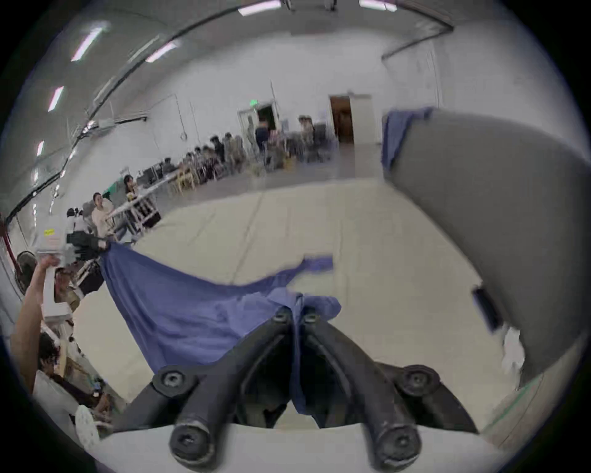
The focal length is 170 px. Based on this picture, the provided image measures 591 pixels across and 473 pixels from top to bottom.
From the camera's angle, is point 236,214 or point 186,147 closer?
point 236,214

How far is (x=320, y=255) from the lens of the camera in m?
0.64

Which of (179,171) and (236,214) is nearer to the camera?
(236,214)

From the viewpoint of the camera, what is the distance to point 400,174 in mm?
907

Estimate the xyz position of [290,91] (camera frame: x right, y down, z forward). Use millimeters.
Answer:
(-188, -5417, 5059)

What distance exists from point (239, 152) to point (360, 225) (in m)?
5.45

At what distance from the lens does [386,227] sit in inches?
27.71

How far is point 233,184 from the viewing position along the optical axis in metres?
3.90

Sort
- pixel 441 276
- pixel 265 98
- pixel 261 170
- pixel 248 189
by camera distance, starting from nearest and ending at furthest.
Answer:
pixel 441 276, pixel 248 189, pixel 261 170, pixel 265 98

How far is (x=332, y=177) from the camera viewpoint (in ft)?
10.07

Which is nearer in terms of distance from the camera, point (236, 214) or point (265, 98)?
point (236, 214)

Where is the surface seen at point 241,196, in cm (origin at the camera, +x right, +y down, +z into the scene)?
(-43.8, -33.0, 136.1)

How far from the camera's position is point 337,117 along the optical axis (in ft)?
18.28

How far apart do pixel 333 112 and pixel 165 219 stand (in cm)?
670.3

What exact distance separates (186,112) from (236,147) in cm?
378.4

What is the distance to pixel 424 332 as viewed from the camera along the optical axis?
12.83 inches

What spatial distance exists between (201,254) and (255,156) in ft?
12.16

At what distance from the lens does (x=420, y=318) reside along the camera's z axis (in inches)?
14.24

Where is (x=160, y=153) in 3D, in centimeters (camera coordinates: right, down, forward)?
(-651.6, -404.4, 619.0)

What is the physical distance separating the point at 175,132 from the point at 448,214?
9.20 m

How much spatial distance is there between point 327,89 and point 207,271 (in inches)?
285.26

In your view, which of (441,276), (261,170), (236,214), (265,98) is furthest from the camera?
(265,98)

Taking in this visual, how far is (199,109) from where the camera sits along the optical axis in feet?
17.36
